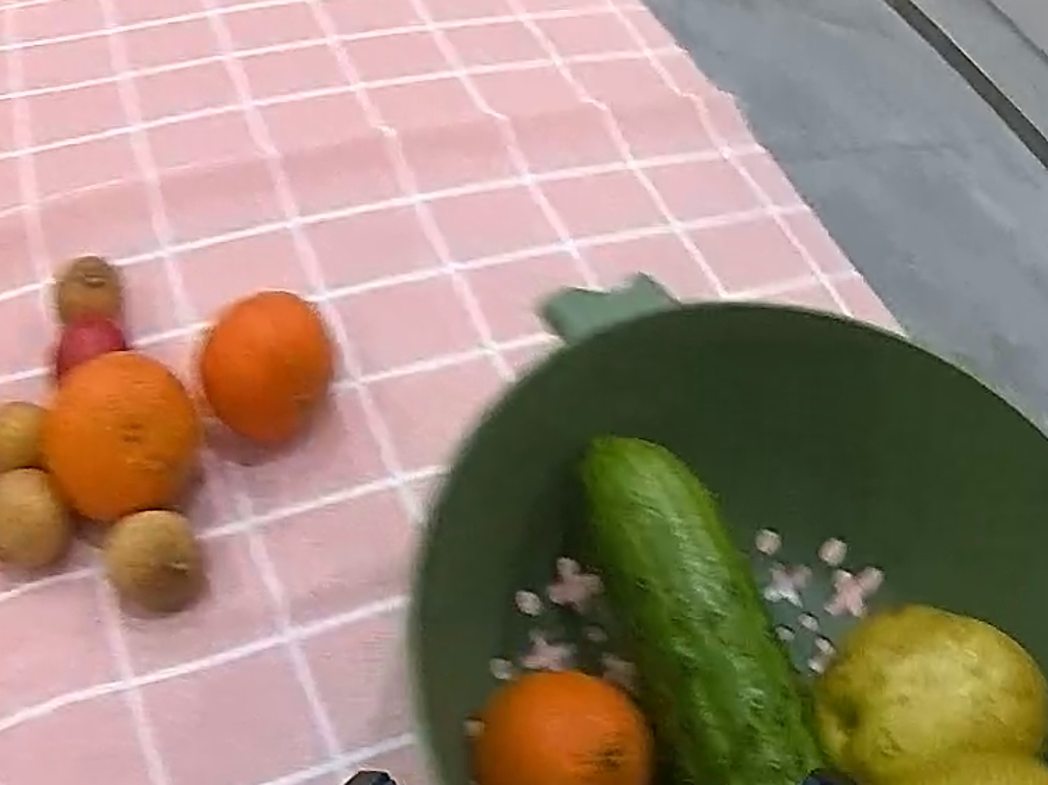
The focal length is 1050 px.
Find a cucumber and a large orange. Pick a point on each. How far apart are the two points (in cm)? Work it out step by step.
Cucumber: pixel (721, 693), depth: about 24.6 cm
Large orange: pixel (122, 421), depth: about 25.7 cm
Offset across the image: about 17.0 cm
Depth offset = 25.7 - 24.6 = 1.1 cm
Total distance = sqrt(offset across the image^2 + depth offset^2) = sqrt(17.0^2 + 1.1^2) = 17.0 cm
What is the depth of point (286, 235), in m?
0.349
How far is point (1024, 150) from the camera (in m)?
1.231
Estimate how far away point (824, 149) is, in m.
1.119
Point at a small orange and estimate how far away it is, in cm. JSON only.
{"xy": [565, 749], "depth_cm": 24.1}
